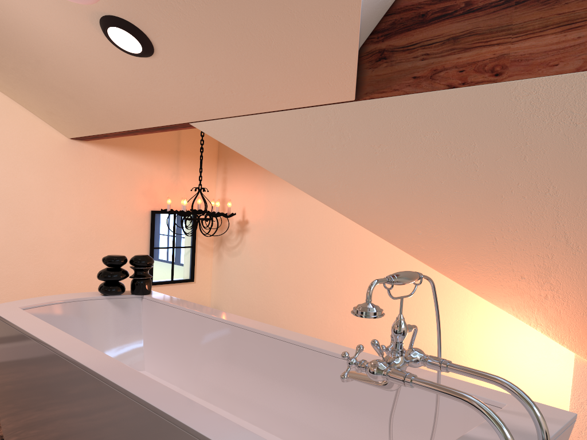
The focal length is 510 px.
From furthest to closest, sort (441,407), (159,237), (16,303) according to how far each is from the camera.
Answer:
1. (159,237)
2. (16,303)
3. (441,407)

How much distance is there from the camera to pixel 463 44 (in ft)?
5.32

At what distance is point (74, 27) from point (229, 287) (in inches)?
108

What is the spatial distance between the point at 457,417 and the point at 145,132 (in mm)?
2461

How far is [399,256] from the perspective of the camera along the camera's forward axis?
10.9ft

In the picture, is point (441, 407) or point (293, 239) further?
point (293, 239)

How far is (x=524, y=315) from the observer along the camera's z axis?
212 centimetres

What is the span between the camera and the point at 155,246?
4.28 metres

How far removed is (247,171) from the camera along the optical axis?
437cm

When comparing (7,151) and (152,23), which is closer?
(152,23)

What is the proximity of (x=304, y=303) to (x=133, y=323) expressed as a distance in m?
1.62

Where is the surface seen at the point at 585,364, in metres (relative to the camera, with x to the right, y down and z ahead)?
(1.21, 0.51, 2.10)

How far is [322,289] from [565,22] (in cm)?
264

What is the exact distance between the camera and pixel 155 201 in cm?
424

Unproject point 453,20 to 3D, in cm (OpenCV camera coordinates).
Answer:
(52, -71, 165)

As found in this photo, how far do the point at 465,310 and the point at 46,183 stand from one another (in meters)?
2.96

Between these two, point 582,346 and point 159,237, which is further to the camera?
point 159,237

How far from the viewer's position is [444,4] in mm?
1673

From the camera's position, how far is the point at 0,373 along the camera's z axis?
2.07 meters

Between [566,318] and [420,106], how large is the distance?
1024mm

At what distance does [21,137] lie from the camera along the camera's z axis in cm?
347

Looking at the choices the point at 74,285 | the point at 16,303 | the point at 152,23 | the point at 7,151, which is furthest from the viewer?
the point at 74,285

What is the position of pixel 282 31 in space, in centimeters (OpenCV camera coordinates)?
(-4, -71, 173)
